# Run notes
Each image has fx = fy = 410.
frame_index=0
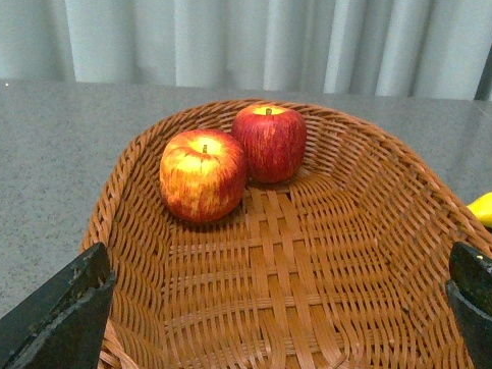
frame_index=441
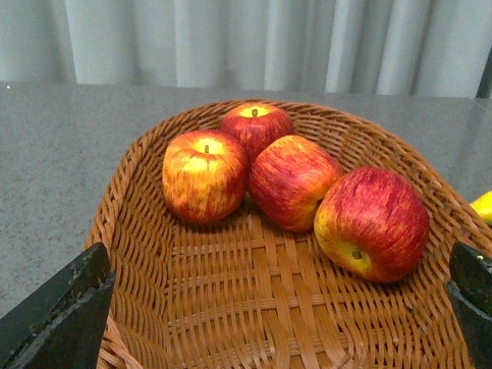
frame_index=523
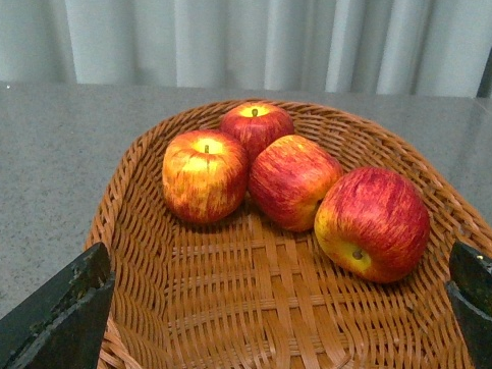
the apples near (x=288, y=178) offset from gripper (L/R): right by 2.9 cm
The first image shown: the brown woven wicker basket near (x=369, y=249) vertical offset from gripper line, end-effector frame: down by 14.0 cm
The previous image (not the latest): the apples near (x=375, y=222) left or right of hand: right
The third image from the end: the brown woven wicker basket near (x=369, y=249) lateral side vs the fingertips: right
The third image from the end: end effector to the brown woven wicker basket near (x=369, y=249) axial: 15.5 cm
